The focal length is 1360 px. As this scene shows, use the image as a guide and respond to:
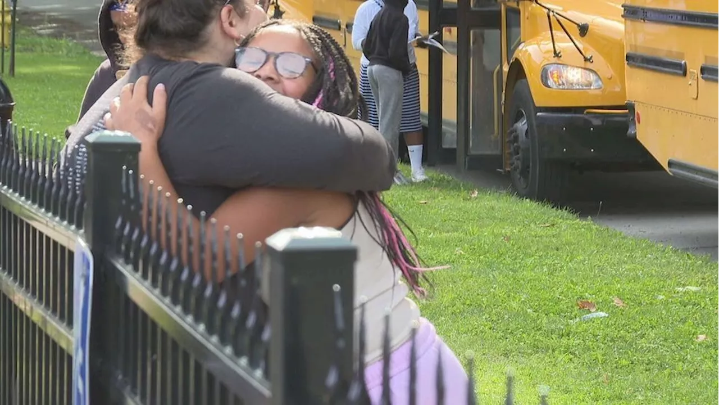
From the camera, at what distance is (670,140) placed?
866 centimetres

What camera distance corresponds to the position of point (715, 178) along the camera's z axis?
8.03m

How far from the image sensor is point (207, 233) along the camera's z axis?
2428mm

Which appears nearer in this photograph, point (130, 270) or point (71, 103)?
point (130, 270)

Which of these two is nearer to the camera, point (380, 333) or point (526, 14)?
point (380, 333)

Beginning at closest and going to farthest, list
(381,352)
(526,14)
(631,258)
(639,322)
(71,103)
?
(381,352) < (639,322) < (631,258) < (526,14) < (71,103)

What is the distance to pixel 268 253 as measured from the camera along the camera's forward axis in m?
1.85

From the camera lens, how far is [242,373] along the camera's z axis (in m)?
2.07

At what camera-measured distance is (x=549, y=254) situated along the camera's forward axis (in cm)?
816

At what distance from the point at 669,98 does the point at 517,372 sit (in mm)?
3479

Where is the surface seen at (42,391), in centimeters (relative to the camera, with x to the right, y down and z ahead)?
(-81, 49, 350)

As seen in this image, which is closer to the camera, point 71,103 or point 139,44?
point 139,44

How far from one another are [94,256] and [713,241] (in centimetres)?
667

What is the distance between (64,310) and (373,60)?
8.48 m

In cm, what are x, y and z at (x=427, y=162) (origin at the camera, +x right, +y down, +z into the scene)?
(64, -37, 1280)

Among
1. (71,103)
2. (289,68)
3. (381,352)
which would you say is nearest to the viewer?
(381,352)

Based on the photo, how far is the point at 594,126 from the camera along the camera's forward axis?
1006 centimetres

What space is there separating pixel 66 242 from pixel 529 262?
496 centimetres

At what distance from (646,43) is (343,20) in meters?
5.75

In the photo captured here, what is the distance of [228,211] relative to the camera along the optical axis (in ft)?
9.32

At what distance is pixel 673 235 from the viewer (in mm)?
9273

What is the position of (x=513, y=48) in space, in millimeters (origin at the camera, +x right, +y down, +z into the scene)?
(1251, -1251, 11070)

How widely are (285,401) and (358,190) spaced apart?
1.11 metres
